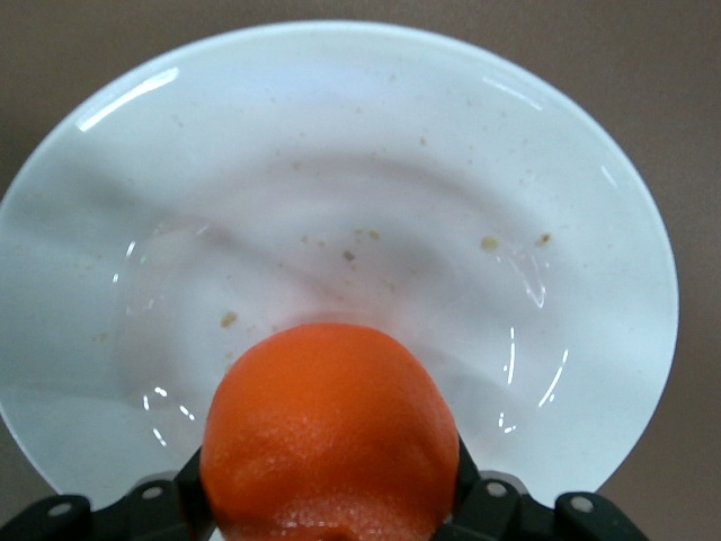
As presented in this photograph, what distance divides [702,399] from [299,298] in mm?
189

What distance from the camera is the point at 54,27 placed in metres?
0.125

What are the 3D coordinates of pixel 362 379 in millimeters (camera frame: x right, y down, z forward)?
(0, 27, 115)

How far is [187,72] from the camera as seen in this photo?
105 millimetres

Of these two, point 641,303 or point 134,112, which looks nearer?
point 134,112

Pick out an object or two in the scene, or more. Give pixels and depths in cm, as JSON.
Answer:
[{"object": "orange", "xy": [328, 434], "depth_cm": 10.5}]

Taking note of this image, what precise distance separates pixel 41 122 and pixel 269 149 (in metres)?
0.075

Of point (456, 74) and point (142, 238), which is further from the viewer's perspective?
point (142, 238)

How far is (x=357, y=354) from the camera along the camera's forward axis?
121 millimetres

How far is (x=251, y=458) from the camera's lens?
0.105 m

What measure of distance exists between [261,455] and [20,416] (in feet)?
0.325

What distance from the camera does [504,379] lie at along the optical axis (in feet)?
0.552

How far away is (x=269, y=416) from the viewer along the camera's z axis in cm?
10.9

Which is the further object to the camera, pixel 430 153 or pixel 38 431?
pixel 38 431

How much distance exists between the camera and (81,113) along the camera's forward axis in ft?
0.355

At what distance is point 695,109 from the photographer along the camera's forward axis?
5.60 inches

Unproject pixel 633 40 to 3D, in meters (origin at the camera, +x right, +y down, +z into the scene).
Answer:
(0.082, -0.072, 0.132)

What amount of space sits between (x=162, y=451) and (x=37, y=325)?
0.071 meters
